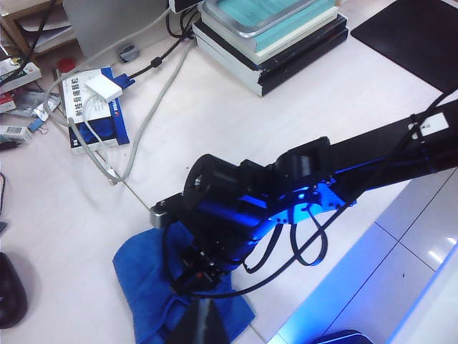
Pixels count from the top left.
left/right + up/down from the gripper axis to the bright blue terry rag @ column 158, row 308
It's 9 centimeters left and 28 centimeters down in the gripper's frame.
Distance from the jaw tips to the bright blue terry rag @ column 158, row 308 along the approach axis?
Something like 22 centimeters.
